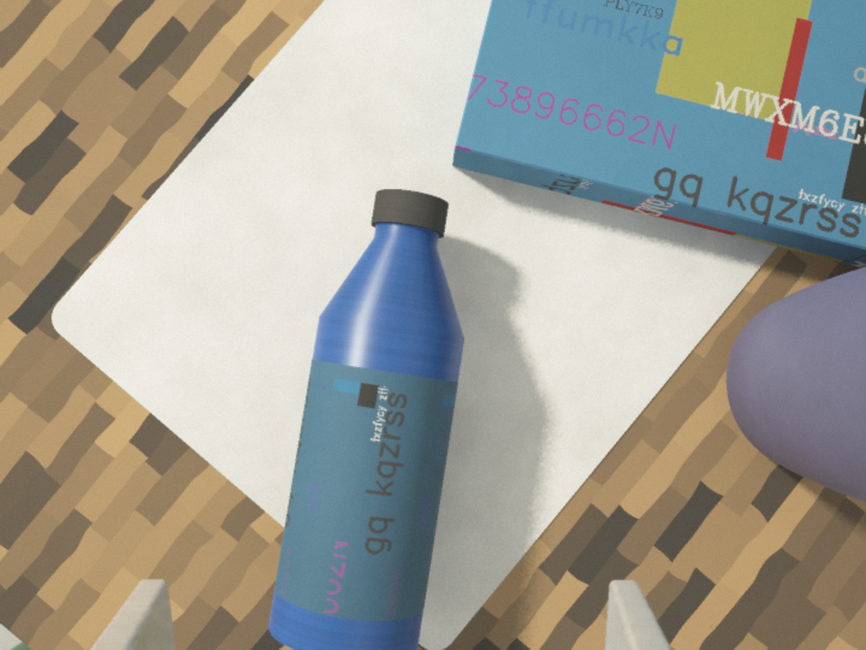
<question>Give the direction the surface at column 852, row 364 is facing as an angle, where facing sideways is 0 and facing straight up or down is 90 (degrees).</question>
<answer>0 degrees</answer>
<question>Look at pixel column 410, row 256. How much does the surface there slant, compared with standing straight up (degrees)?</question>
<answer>62 degrees</answer>
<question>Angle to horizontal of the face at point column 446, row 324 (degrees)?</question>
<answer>56 degrees</answer>
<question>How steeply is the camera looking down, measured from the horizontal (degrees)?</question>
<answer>86 degrees</answer>
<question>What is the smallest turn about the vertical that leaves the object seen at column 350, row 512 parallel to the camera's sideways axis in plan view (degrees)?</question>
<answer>81 degrees</answer>
